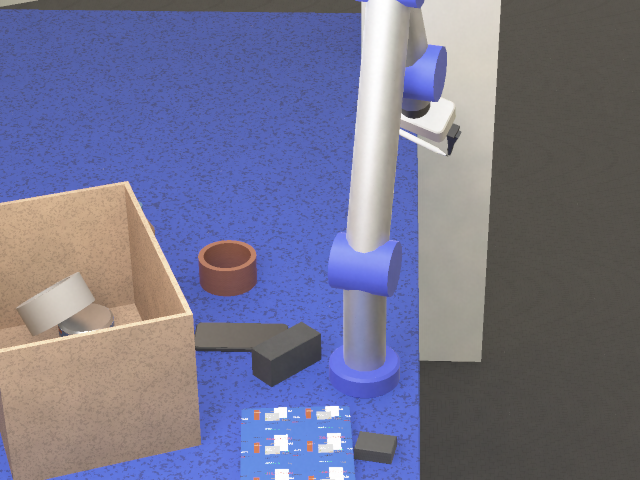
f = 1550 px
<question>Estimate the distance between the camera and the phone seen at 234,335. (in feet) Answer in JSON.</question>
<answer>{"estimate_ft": 7.8}</answer>
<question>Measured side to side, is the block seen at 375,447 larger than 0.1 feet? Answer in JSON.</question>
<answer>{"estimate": true}</answer>
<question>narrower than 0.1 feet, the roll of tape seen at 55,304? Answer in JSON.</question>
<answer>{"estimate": false}</answer>
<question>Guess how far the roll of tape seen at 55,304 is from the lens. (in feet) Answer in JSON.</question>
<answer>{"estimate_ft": 7.4}</answer>
